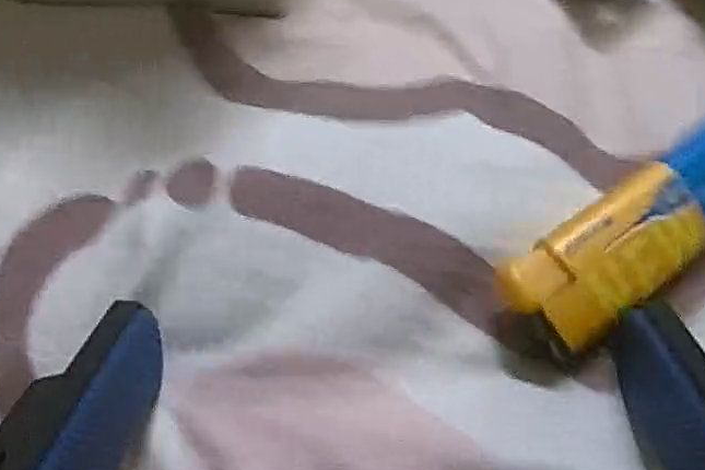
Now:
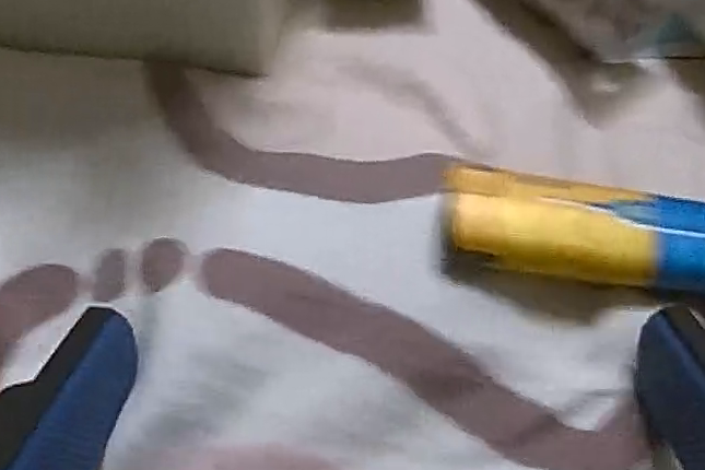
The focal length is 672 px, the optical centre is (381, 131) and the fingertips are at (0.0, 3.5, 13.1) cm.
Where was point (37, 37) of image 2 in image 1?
out of view
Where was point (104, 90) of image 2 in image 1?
[128, 34]
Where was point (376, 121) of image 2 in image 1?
[391, 51]
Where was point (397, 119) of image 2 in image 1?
[411, 48]
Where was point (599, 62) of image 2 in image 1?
out of view
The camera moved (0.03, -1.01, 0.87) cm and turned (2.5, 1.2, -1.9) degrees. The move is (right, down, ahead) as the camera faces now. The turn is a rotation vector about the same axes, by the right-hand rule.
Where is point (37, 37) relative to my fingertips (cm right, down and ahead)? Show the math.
In image 1: out of view, so can't triangulate
Depth ≈ 17.0 cm
Right of the camera ≈ -9.7 cm
Down from the camera ≈ -2.6 cm
Offset = (right, down, depth) − fingertips = (-9.7, -2.6, 17.0) − (0.0, 3.5, 13.1) = (-9.7, -6.1, 3.9) cm
Between the fingers? no
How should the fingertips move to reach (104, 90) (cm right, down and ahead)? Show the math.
In image 1: (128, 34)
Lens distortion: too large to triangulate
Depth ≈ 16.1 cm
Right of the camera ≈ -7.1 cm
Down from the camera ≈ -1.1 cm
Offset = (right, down, depth) − fingertips = (-7.1, -1.1, 16.1) − (0.0, 3.5, 13.1) = (-7.1, -4.6, 3.0) cm
Between the fingers? no
